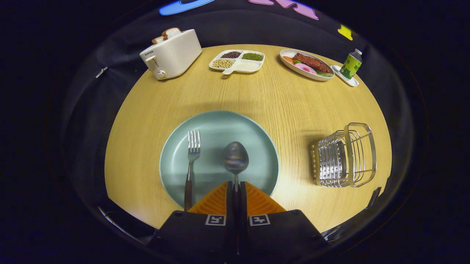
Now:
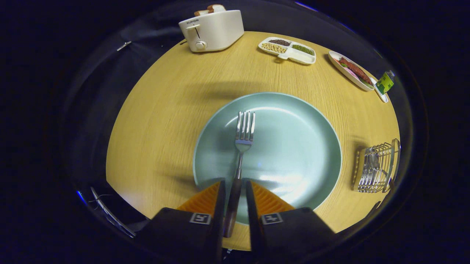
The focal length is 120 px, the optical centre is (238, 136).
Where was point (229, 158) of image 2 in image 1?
[186, 168]
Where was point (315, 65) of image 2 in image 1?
[262, 70]
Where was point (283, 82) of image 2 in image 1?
[227, 97]
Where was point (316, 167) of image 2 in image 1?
[259, 168]
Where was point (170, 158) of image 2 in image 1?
[150, 173]
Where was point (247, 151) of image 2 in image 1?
[196, 162]
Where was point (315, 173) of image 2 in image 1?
[259, 174]
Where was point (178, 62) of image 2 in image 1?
[147, 91]
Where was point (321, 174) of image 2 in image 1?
[265, 174]
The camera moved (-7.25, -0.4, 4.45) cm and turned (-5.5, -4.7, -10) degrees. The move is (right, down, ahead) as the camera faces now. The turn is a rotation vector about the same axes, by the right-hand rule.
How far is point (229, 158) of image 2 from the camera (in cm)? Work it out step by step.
In image 1: (186, 168)
Lens distortion: too large to triangulate
Estimated depth ≈ 16.2 cm
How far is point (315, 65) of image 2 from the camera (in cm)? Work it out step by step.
In image 1: (262, 70)
Lens distortion: too large to triangulate
Estimated depth ≈ 21.2 cm
